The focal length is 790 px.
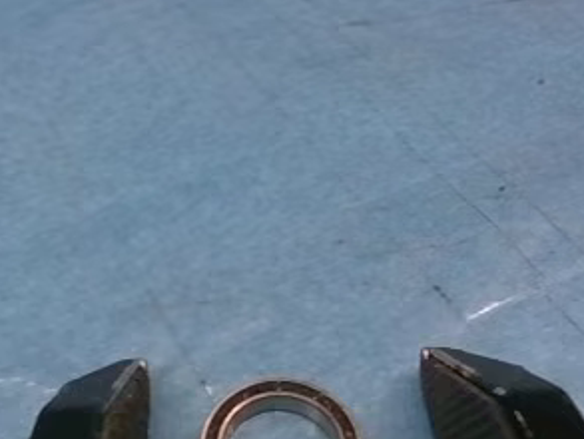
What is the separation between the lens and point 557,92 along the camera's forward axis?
15.9 centimetres

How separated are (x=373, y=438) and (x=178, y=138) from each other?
6.9cm

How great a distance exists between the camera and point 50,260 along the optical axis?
0.415 ft

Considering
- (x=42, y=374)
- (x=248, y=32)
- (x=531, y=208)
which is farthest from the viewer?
(x=248, y=32)

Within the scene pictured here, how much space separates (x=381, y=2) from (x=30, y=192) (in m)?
0.09

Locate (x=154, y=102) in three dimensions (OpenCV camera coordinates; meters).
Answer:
(-0.027, -0.023, 0.154)

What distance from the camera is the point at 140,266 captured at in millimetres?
126

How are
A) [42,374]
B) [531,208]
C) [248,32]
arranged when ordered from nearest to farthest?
1. [42,374]
2. [531,208]
3. [248,32]

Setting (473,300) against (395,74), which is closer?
(473,300)

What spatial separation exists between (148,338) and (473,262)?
2.05 inches

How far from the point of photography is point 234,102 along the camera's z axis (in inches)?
6.05

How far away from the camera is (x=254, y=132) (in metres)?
0.15

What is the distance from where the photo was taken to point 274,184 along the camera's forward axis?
138mm

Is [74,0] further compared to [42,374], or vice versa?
[74,0]

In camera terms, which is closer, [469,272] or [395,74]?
[469,272]

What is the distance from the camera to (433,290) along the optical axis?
12.3 cm

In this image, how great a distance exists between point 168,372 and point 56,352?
0.057 feet

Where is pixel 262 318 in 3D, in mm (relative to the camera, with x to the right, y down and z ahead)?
(-5, 15, 119)

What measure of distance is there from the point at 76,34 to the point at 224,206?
63 mm

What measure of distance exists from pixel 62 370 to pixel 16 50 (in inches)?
3.30

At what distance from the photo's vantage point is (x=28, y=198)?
0.14m

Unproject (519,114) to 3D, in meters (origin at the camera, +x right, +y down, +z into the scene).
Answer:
(0.042, -0.019, 0.153)

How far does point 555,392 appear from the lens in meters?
0.09
